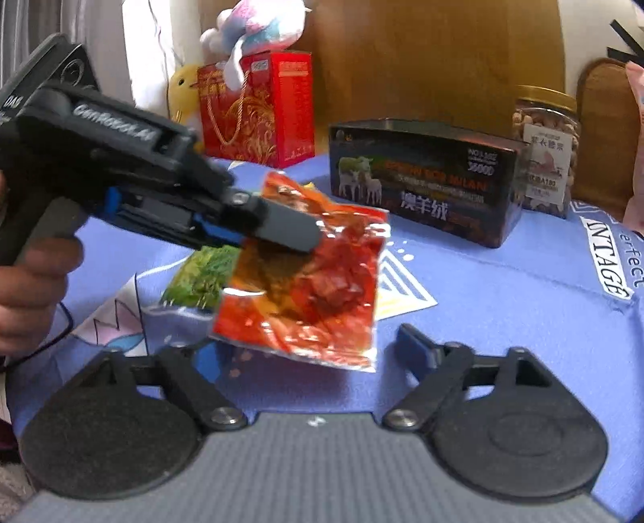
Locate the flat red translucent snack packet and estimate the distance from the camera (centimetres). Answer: (x=306, y=278), 12.7 cm
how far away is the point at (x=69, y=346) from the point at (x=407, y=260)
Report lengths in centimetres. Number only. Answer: 27.1
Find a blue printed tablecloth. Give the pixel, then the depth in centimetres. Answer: (x=503, y=322), 15.5 cm
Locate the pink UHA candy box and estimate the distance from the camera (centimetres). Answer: Can't see any pink UHA candy box
